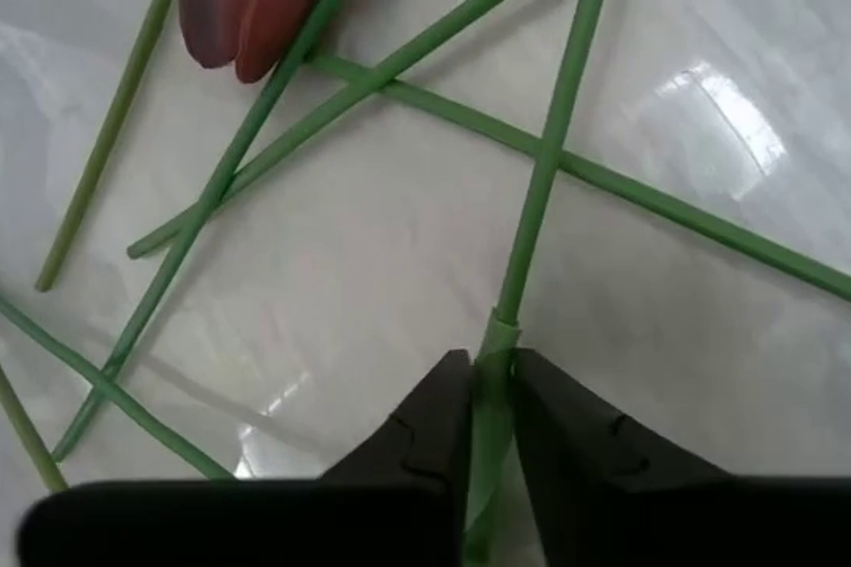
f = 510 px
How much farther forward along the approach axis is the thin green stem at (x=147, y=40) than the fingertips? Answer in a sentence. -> For the fingertips to be even with the thin green stem at (x=147, y=40), the arm must advance 3.3 in.
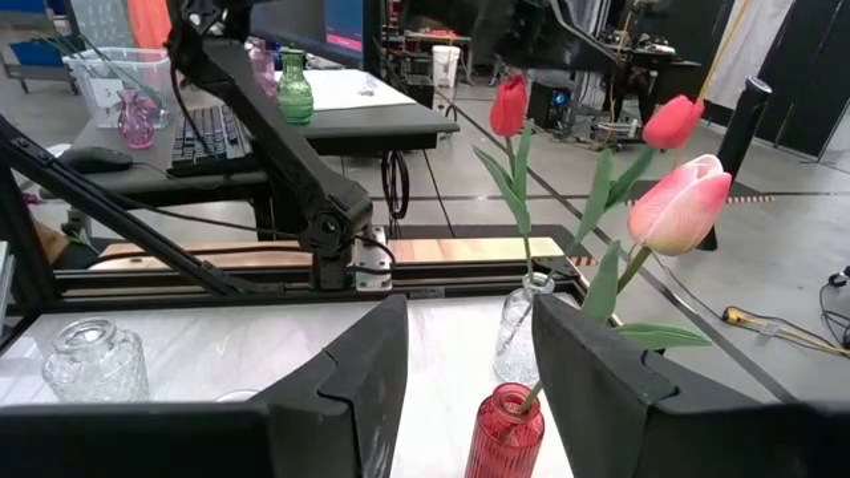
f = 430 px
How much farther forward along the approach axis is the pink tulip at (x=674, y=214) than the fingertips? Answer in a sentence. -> For the fingertips to be even with the pink tulip at (x=674, y=214), the arm must advance 3.2 in.
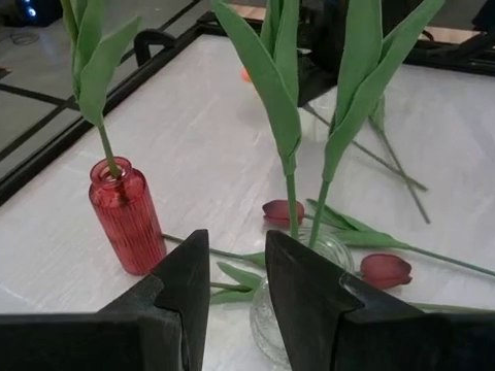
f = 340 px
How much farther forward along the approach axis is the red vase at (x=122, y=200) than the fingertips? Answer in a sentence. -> For the fingertips to be even with the red vase at (x=122, y=200), the arm must advance 6.5 in.
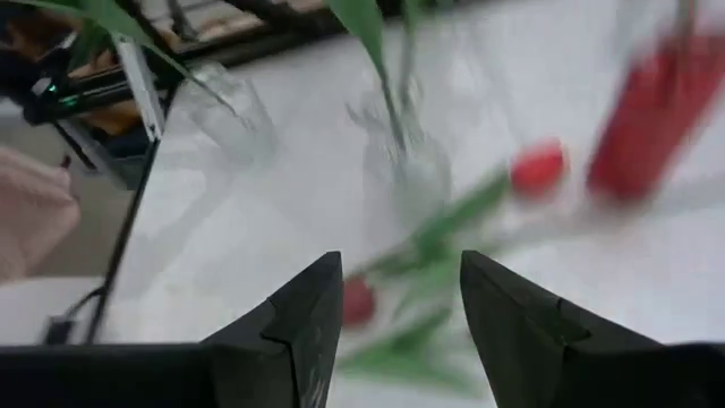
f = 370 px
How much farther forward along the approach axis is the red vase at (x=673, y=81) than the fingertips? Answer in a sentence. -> For the fingertips to be even with the red vase at (x=673, y=81), the arm must advance 4.7 in.
